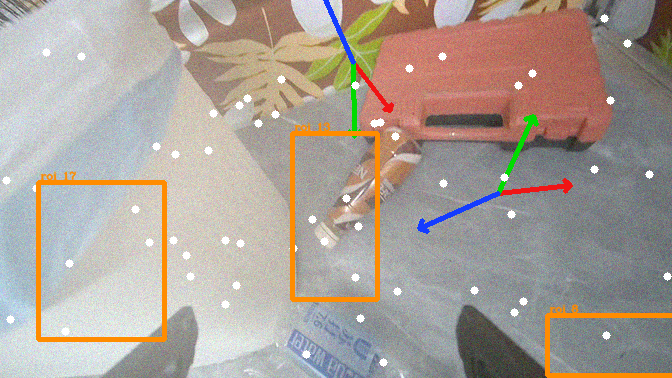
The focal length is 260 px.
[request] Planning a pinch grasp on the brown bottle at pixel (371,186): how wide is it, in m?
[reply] 0.052
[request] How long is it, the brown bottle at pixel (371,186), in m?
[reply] 0.165
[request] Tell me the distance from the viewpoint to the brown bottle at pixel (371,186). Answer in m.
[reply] 0.314
